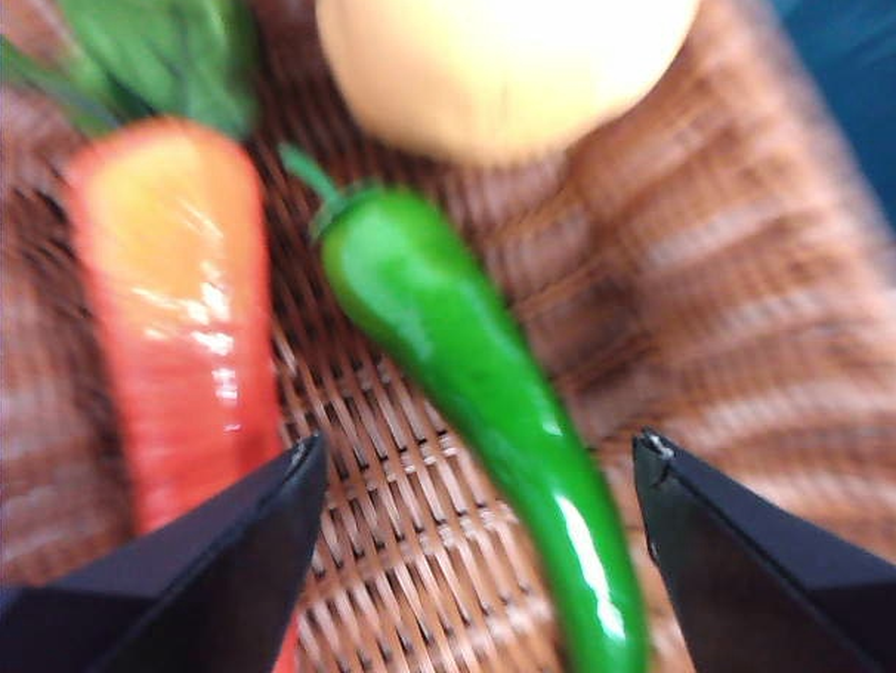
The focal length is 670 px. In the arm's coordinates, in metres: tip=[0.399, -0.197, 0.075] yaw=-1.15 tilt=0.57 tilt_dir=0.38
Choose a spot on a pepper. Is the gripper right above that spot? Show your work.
Pepper: at (467, 385)
Going straight down, the gripper lands at: (480, 455)
Gap right in the image ≈ -0.002 m
Gap up in the image ≈ 0.016 m
Image right, in the arm's axes = (cos(yaw), sin(yaw)) = (cos(-1.15), sin(-1.15)) = (0.408, -0.913)
Image up, in the arm's axes = (-sin(yaw), cos(yaw)) = (0.913, 0.408)
Move = gap right · image right + gap up · image up = -0.002 · (0.408, -0.913) + 0.016 · (0.913, 0.408) = (0.014, 0.008) m
Goal = tip + move = (0.399, -0.197) + (0.014, 0.008) = (0.413, -0.189) m
Distance to move = √(0.014² + 0.008²) = 0.016 m
Lined up (within 0.02 m)? 0.016 < 0.02, so yes
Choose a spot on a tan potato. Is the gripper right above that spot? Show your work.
Tan potato: at (507, 43)
Going straight down, the gripper lands at: (480, 455)
Gap right in the image ≈ 0.006 m
Gap up in the image ≈ 0.084 m
Image right, in the arm's axes = (cos(yaw), sin(yaw)) = (cos(-1.15), sin(-1.15)) = (0.408, -0.913)
Image up, in the arm's axes = (-sin(yaw), cos(yaw)) = (0.913, 0.408)
Move = gap right · image right + gap up · image up = 0.006 · (0.408, -0.913) + 0.084 · (0.913, 0.408) = (0.079, 0.029) m
Goal = tip + move = (0.399, -0.197) + (0.079, 0.029) = (0.478, -0.168) m
Distance to move = √(0.079² + 0.029²) = 0.084 m
Lined up (within 0.02 m)? 0.084 ≥ 0.02, so no
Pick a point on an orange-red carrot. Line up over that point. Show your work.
Orange-red carrot: at (173, 311)
Going straight down, the gripper lands at: (480, 455)
Gap right in the image ≈ -0.069 m
Gap up in the image ≈ 0.033 m
Image right, in the arm's axes = (cos(yaw), sin(yaw)) = (cos(-1.15), sin(-1.15)) = (0.408, -0.913)
Image up, in the arm's axes = (-sin(yaw), cos(yaw)) = (0.913, 0.408)
Move = gap right · image right + gap up · image up = -0.069 · (0.408, -0.913) + 0.033 · (0.913, 0.408) = (0.002, 0.076) m
Goal = tip + move = (0.399, -0.197) + (0.002, 0.076) = (0.401, -0.121) m
Distance to move = √(0.002² + 0.076²) = 0.076 m
Lined up before moving (within 0.02 m)? 0.076 ≥ 0.02, so no
